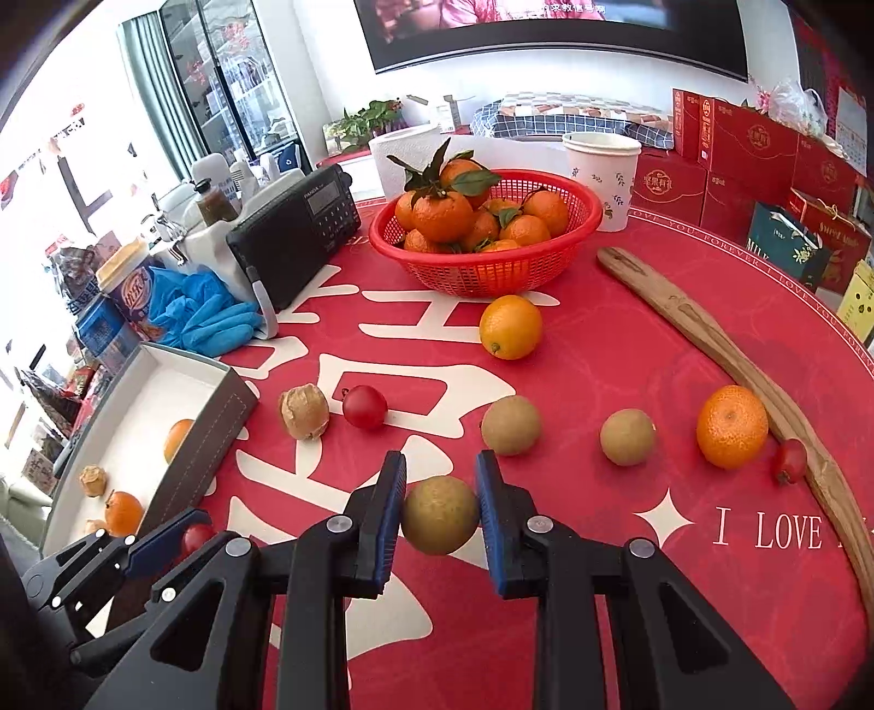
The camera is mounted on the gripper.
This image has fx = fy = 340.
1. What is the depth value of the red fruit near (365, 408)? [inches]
~6.4 inches.
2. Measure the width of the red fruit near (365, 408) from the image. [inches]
~0.9 inches.
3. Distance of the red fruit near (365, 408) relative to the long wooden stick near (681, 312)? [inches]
~7.7 inches.
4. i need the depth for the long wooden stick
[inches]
~6.7 inches.
